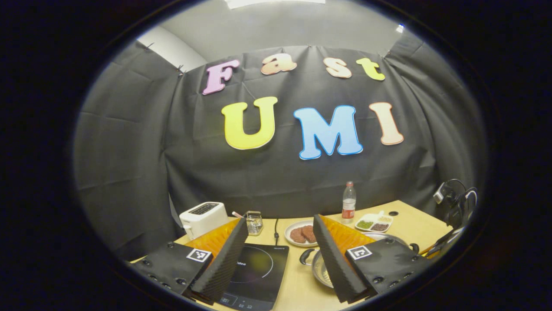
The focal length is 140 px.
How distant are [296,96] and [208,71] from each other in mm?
799

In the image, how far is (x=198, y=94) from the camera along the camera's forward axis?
0.853m

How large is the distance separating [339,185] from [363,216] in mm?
239

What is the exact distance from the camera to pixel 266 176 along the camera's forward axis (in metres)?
0.752

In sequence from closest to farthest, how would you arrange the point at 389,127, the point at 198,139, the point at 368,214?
1. the point at 368,214
2. the point at 389,127
3. the point at 198,139

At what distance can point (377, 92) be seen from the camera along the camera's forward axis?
642mm

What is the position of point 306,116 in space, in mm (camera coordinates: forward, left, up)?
(737, -169, 249)

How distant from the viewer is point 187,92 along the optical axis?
87.4cm

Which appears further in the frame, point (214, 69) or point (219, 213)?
point (214, 69)

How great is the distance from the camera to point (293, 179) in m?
0.731

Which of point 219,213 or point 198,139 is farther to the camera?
point 198,139

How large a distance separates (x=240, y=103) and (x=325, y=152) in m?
0.609

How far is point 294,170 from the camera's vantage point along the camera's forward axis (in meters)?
0.734

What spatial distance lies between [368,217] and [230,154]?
84.3 centimetres

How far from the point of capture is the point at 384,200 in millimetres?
606

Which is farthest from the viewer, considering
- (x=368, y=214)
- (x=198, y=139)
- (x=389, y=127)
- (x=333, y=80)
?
(x=198, y=139)

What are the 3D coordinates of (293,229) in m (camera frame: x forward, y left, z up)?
(0.562, -0.080, -0.392)

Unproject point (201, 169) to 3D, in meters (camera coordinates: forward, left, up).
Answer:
(0.790, 0.475, -0.101)

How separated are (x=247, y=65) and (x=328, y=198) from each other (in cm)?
115.1

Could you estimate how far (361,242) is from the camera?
70 mm

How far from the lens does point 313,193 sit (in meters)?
0.709

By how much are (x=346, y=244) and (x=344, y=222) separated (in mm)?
606

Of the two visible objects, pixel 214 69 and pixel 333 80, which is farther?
pixel 214 69
